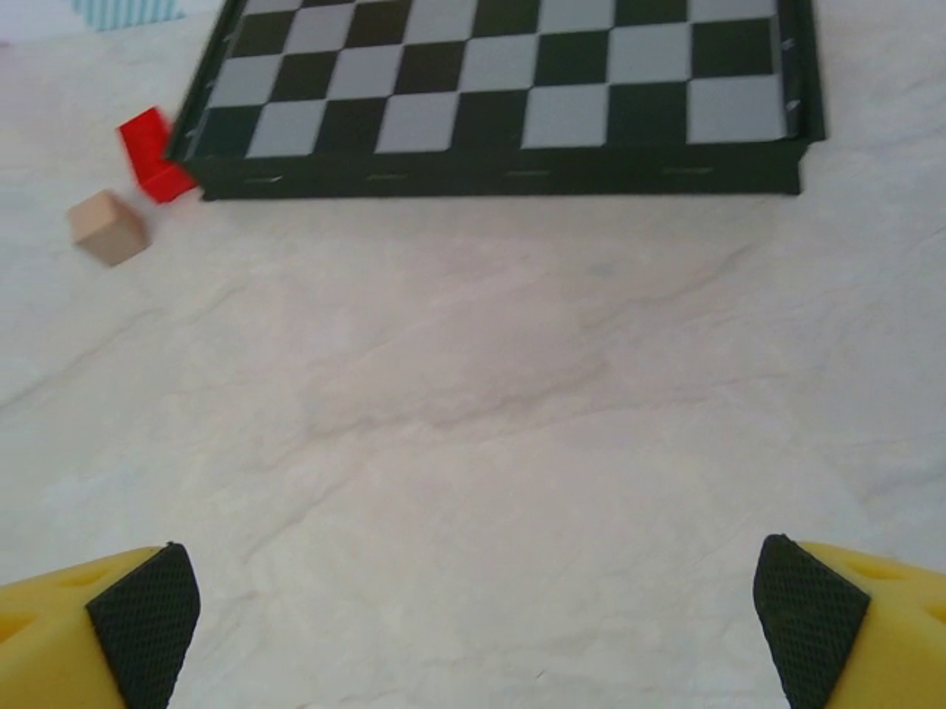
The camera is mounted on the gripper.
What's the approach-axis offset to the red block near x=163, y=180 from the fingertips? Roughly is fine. 12 inches ahead.
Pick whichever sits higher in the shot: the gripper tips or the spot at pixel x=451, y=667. The gripper tips are higher in the shot.
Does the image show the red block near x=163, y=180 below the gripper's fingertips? No.
